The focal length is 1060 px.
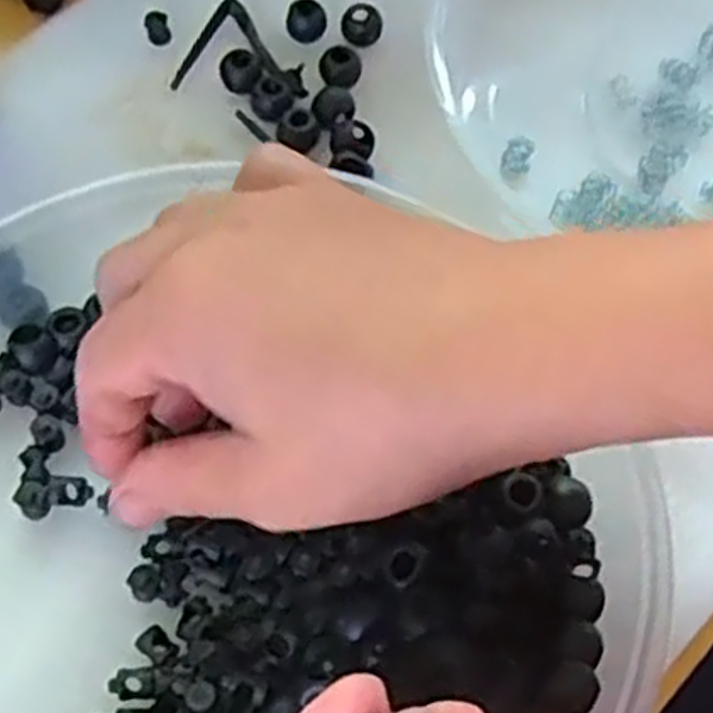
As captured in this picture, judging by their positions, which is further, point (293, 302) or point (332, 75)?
point (332, 75)

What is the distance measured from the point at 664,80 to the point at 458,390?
0.234 m

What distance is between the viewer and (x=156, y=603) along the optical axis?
29.9 centimetres

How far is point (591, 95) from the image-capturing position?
16.28 inches

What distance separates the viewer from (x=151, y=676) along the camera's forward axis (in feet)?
0.946

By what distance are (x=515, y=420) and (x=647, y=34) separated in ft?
0.841

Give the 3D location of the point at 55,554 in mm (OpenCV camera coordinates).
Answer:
(-89, 58, 310)

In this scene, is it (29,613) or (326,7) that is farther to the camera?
(326,7)

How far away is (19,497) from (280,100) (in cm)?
17.4

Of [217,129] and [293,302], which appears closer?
[293,302]

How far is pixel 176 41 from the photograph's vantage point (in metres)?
0.418

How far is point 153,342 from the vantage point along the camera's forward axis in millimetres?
253

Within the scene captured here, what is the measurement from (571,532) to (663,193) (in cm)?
14.5

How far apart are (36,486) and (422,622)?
123 millimetres

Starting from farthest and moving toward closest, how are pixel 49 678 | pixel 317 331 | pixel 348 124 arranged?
1. pixel 348 124
2. pixel 49 678
3. pixel 317 331

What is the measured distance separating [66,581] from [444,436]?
134mm

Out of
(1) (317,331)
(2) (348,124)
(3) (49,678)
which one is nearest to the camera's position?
(1) (317,331)

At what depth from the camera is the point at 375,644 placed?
275 millimetres

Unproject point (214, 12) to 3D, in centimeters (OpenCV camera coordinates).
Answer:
(-5.6, -13.5, 42.6)

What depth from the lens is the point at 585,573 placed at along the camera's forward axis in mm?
296

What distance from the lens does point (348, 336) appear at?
0.768 ft

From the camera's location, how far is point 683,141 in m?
0.397

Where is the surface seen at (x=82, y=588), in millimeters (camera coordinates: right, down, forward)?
(-79, 67, 304)
